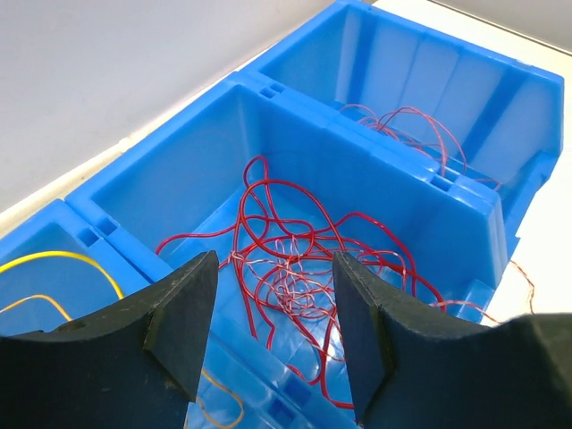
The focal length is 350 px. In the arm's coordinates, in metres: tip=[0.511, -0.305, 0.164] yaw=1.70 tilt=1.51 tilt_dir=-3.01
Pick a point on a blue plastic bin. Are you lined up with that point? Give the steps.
Blue plastic bin: pixel (358, 54)
Spot straight below the gripper: (283, 348)
Gap right in the image: about 0.078 m
Gap up in the image: about 0.269 m
Image right, in the arm's axes = (cos(yaw), sin(yaw)) = (cos(1.70), sin(1.70)) = (-0.129, 0.992)
Image up, in the arm's axes = (-sin(yaw), cos(yaw)) = (-0.992, -0.129)
Move = gap right * image right + gap up * image up = 0.078 * (-0.129, 0.992) + 0.269 * (-0.992, -0.129) = (-0.277, 0.043) m
Goal = tip + move = (0.511, -0.305) + (-0.277, 0.043) = (0.234, -0.262) m
Length of the move = sqrt((-0.277)^2 + 0.043^2) = 0.280 m
Lined up (within 0.02 m)? 0.280 >= 0.02, so no
